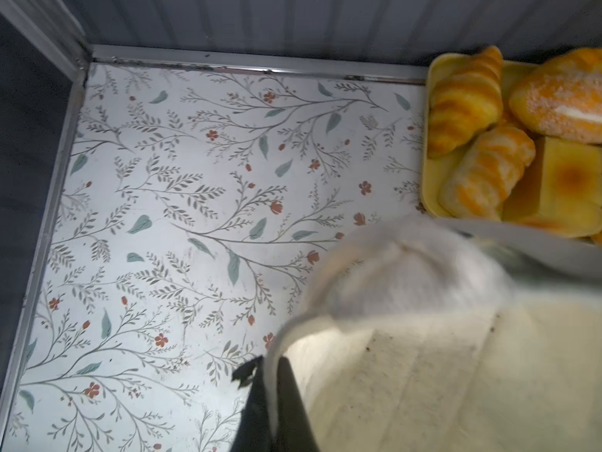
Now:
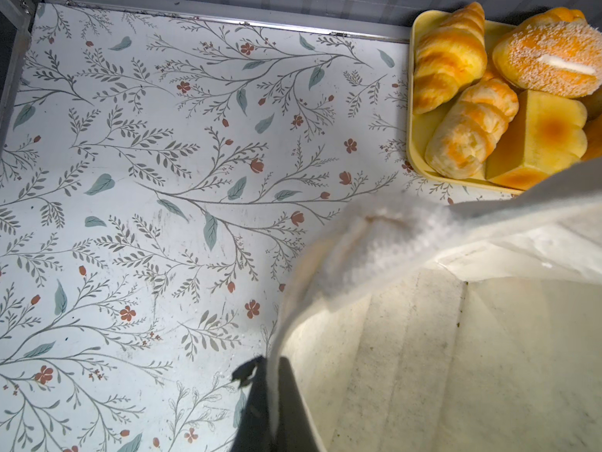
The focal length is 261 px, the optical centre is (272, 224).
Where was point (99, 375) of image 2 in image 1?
[136, 393]
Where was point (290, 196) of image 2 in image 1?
[306, 236]
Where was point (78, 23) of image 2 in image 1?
[123, 80]
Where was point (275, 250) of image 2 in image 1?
[291, 287]
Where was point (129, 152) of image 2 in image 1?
[164, 196]
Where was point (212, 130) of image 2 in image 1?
[236, 175]
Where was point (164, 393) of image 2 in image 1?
[191, 413]
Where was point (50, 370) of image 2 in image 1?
[97, 386]
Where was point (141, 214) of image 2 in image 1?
[174, 252]
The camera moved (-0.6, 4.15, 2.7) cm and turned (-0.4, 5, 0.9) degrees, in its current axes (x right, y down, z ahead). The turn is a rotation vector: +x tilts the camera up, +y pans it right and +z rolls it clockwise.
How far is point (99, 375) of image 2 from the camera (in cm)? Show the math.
In image 1: (136, 393)
Lens distortion: small, but non-square pixels can throw off triangulation
Depth ≈ 25.6 cm
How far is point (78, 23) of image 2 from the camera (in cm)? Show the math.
In image 1: (123, 80)
Lens distortion: small, but non-square pixels can throw off triangulation
Depth ≈ 31.9 cm
